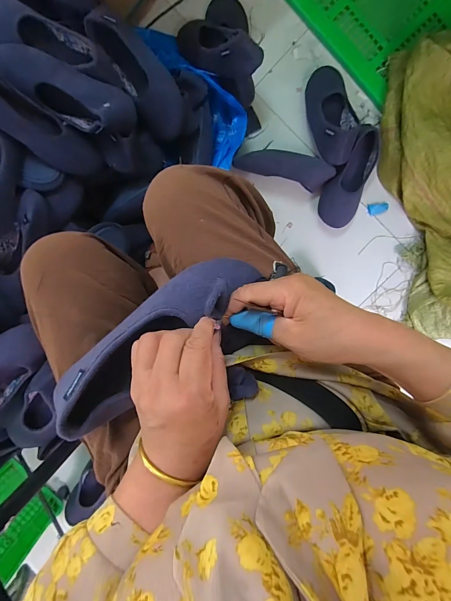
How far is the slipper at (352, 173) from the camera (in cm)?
72.9
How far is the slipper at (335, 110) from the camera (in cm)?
70.3
